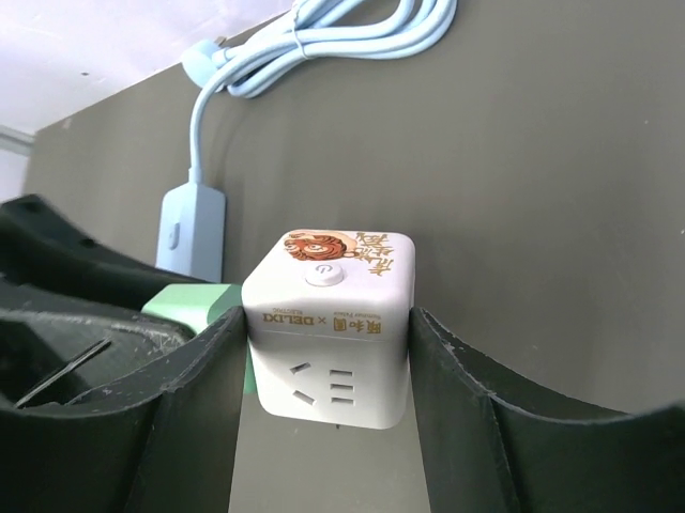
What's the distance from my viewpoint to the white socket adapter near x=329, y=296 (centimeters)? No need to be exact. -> It's 13 centimeters away.
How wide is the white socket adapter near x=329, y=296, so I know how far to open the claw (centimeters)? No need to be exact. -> It's about 5 centimeters across.
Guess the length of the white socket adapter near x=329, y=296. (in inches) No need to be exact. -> Estimated 3 inches.
